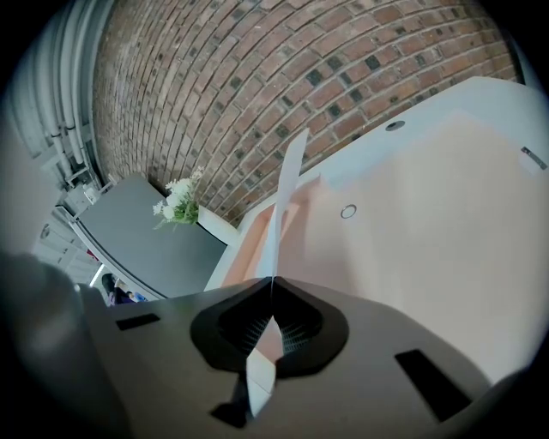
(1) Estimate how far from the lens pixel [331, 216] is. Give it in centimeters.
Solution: 22.3 centimeters
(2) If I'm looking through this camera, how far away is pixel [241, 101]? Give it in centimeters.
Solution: 35.2 centimeters
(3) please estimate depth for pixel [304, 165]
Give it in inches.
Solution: 18.4 inches
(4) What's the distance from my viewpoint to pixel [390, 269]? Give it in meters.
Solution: 0.102 meters
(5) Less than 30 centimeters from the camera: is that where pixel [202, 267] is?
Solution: no
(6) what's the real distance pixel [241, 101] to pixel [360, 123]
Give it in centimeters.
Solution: 40.1 centimeters
